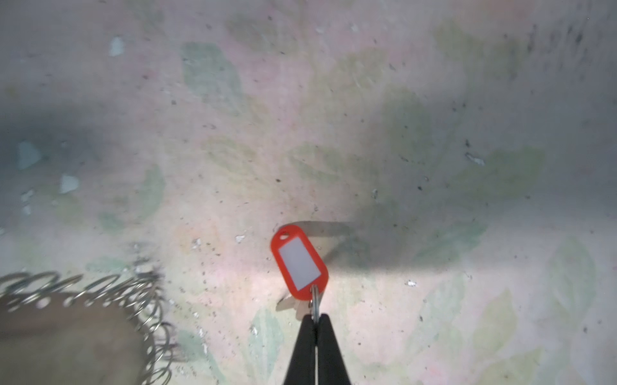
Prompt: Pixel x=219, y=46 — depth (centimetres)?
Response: 12.8 cm.

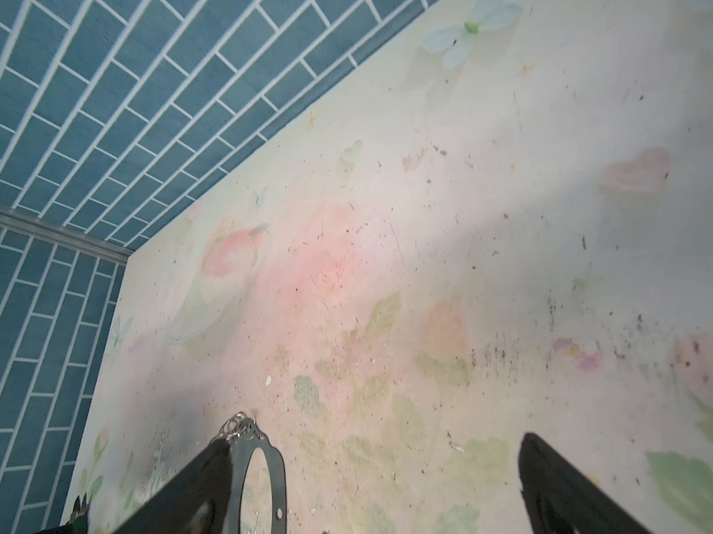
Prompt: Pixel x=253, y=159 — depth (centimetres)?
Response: 58.5 cm.

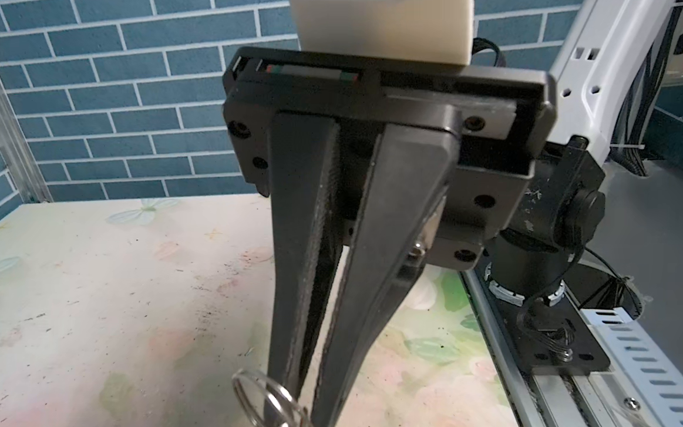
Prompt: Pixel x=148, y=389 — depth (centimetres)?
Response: 32.2 cm.

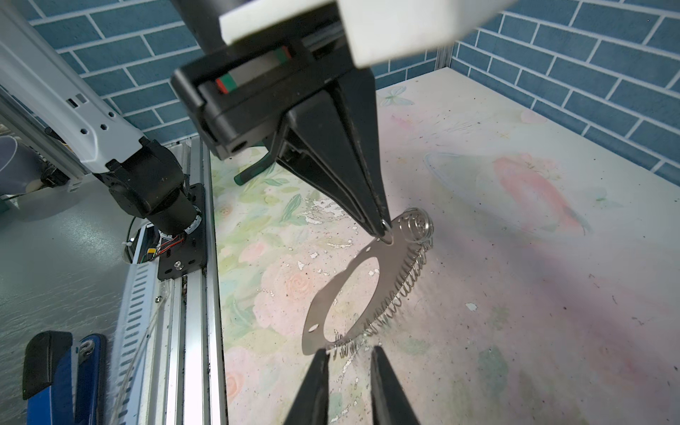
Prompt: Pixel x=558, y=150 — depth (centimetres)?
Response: 45.0 cm.

